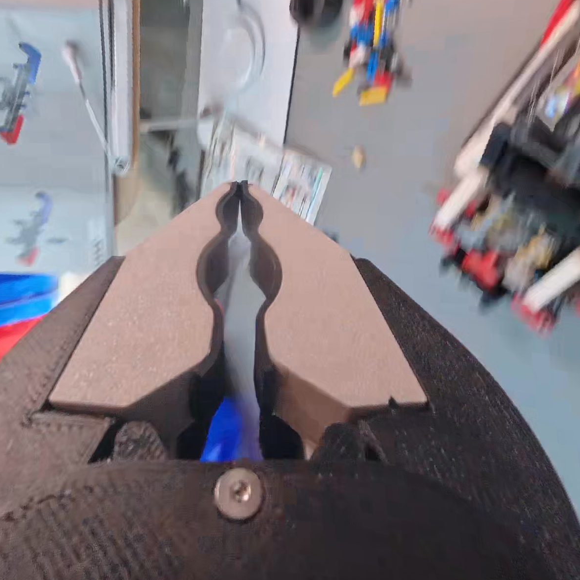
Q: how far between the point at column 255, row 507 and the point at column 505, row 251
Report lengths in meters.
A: 0.242 metres
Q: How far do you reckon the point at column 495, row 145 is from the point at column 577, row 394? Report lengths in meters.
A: 0.166 metres
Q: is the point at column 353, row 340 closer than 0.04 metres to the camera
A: no
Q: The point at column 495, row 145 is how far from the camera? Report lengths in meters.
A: 0.209 metres
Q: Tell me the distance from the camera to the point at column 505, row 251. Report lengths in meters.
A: 0.253 metres
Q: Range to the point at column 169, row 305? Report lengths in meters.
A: 0.082 metres
